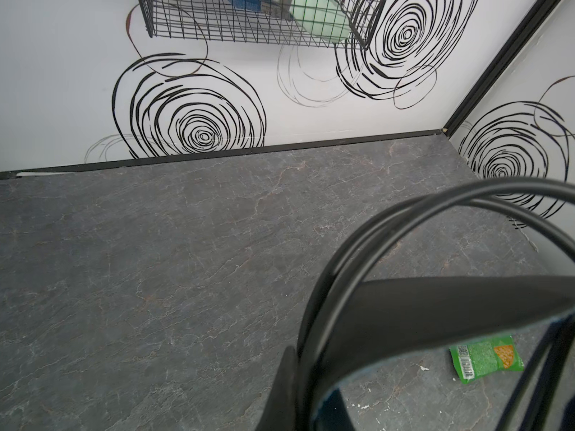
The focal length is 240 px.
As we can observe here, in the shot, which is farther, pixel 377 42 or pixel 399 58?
pixel 399 58

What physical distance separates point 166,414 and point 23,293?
0.293 m

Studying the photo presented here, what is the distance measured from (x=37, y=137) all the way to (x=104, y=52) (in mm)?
230

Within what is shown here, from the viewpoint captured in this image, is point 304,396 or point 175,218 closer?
point 304,396

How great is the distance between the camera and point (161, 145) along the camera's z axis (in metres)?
0.591

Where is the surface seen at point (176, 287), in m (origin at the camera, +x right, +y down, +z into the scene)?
(-0.191, 0.118, 0.436)

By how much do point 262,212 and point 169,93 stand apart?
291mm

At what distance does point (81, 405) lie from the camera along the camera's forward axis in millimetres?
348

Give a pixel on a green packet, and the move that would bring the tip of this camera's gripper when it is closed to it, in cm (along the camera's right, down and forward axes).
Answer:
(486, 358), offset (33.8, 17.8, 29.1)

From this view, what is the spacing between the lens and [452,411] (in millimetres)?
370

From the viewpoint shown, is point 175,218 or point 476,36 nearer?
point 175,218

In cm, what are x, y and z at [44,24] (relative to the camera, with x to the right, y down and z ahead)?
(-35.8, -26.5, 39.1)

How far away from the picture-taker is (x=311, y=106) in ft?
1.969

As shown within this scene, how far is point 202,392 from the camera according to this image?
1.191ft

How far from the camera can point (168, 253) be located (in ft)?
1.525

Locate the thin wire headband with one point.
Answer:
(374, 223)

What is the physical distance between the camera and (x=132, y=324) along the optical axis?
0.402 meters

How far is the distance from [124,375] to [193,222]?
0.824 feet

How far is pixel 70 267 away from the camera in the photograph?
1.442 ft
